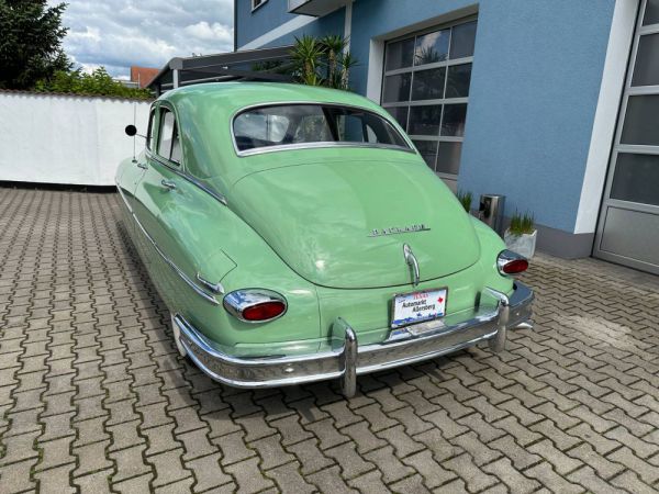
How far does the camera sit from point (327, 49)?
35.0ft

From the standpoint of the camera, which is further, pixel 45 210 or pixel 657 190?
pixel 45 210

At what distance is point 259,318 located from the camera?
2.24 metres

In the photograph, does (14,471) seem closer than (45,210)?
Yes

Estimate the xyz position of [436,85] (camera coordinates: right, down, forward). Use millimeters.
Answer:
(1961, -2966, 8539)

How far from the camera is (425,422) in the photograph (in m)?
2.64

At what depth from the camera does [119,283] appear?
4.68m

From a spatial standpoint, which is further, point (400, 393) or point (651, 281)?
point (651, 281)

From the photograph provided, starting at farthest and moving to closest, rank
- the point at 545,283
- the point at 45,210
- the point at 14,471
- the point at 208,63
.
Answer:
the point at 208,63 > the point at 45,210 > the point at 545,283 > the point at 14,471

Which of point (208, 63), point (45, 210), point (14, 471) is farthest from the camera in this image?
point (208, 63)

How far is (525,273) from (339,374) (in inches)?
150

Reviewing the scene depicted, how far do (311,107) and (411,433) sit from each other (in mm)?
2348

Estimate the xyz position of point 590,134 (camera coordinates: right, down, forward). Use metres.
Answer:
(3.12, -1.35, 5.58)

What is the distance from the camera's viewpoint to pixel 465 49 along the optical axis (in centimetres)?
777

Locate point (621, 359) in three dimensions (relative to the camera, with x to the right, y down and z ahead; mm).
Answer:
(2146, 828, 3432)

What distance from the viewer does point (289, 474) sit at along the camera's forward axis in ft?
7.25

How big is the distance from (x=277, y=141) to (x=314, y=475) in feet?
6.98

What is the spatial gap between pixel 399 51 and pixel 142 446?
9.11 m

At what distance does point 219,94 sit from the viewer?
341 centimetres

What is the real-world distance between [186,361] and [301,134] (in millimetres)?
1780

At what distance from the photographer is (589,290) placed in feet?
16.1

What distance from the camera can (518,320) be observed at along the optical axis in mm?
2965

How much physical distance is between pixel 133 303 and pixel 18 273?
1626 millimetres
